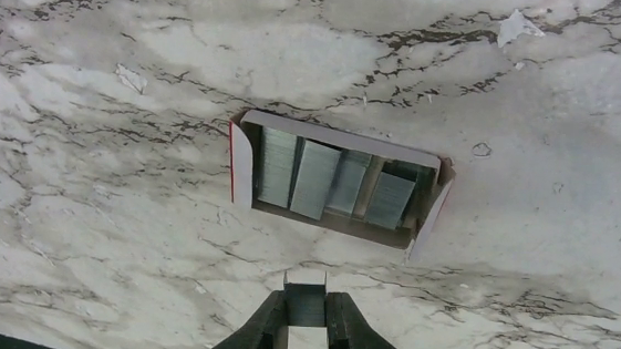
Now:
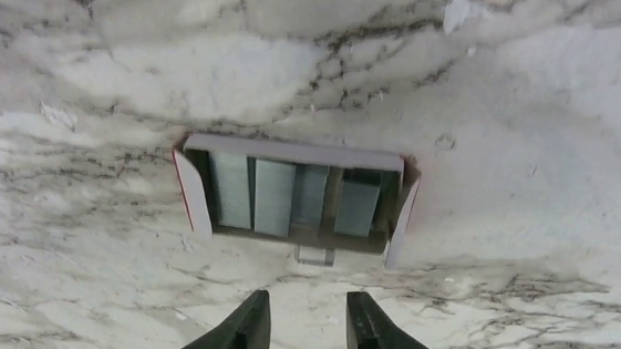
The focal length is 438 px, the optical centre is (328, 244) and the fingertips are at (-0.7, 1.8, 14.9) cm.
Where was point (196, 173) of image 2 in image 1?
[248, 145]
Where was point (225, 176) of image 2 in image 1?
[273, 153]
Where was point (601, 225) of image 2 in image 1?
[617, 250]
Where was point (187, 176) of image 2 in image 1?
[239, 148]
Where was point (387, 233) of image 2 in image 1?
[414, 230]
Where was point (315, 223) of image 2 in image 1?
[348, 211]
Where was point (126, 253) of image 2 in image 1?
[163, 218]
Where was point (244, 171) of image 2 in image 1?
[291, 150]
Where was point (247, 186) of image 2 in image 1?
[291, 166]
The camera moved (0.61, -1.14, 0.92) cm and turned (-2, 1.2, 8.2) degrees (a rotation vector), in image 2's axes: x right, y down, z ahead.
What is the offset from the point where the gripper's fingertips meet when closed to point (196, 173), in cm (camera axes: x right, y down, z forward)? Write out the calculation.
Match in image 1: (248, 145)
Lens distortion: small
With the camera's turn undone = (248, 145) rotated by (2, -1.2, -8.2) degrees = (223, 142)
Parallax in y = 142 − 173 = -31 px
Pixels from centre = 142 − 244 = -102 px
Depth = (focal length × move down − pixels from centre × move ahead) ÷ parallax = (438 × (-1.14) − (-102) × 0.92) ÷ (-31) = (-499.32 − (-93.84)) ÷ (-31) = -405.48 ÷ (-31) = 13.1 cm
Right of the camera = (x − centre x) × depth ÷ focal length = (196 − 328) × 13.1 ÷ 438 = -3.9 cm
Down from the camera = (y − centre y) × depth ÷ focal length = (173 − 244) × 13.1 ÷ 438 = -2.1 cm
Offset = (right, down, depth) − fingertips = (-3.9, -2.1, 13.1) − (-0.7, 1.8, 14.9) = (-3.2, -3.9, -1.8) cm
Would closing now pinch that exact spot? no
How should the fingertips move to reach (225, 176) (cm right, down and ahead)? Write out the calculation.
Match in image 1: (273, 153)
Lens distortion: small
With the camera's turn undone = (273, 153) rotated by (2, -1.2, -8.2) degrees = (250, 146)
Parallax in y = 146 − 176 = -30 px
Pixels from centre = 146 − 244 = -98 px
Depth = (focal length × move down − pixels from centre × move ahead) ÷ parallax = (438 × (-1.14) − (-98) × 0.92) ÷ (-30) = (-499.32 − (-90.16)) ÷ (-30) = -409.16 ÷ (-30) = 13.6 cm
Right of the camera = (x − centre x) × depth ÷ focal length = (225 − 328) × 13.6 ÷ 438 = -3.2 cm
Down from the camera = (y − centre y) × depth ÷ focal length = (176 − 244) × 13.6 ÷ 438 = -2.1 cm
Offset = (right, down, depth) − fingertips = (-3.2, -2.1, 13.6) − (-0.7, 1.8, 14.9) = (-2.5, -3.9, -1.3) cm
Would closing now pinch that exact spot? no
